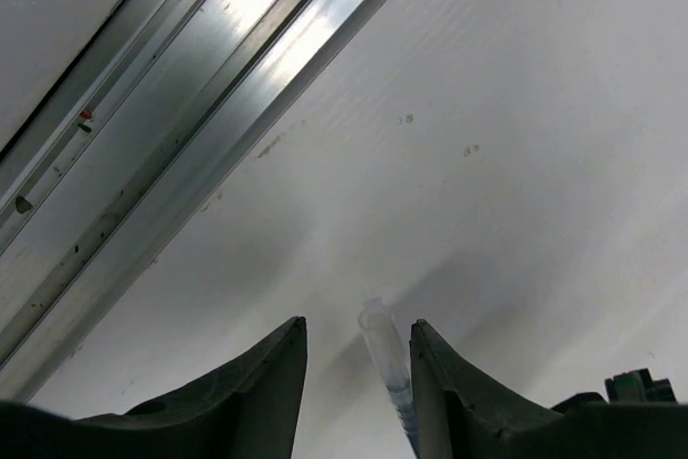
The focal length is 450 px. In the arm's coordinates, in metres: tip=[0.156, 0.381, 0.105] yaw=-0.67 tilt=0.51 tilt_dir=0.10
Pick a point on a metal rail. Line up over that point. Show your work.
Metal rail: at (171, 171)
Spot straight below the gripper: (296, 225)
Gap right in the image ~ -0.050 m
Gap up in the image ~ 0.033 m
Image right, in the arm's axes = (cos(yaw), sin(yaw)) = (cos(-0.67), sin(-0.67)) = (0.784, -0.621)
Image up, in the arm's axes = (-sin(yaw), cos(yaw)) = (0.621, 0.784)
Move = gap right * image right + gap up * image up = -0.050 * (0.784, -0.621) + 0.033 * (0.621, 0.784) = (-0.019, 0.057) m
New position = tip + move = (0.156, 0.381) + (-0.019, 0.057) = (0.137, 0.438) m
Length of the move = sqrt((-0.019)**2 + 0.057**2) = 0.060 m
Lined up before the move (within 0.02 m)? 0.060 >= 0.02, so no
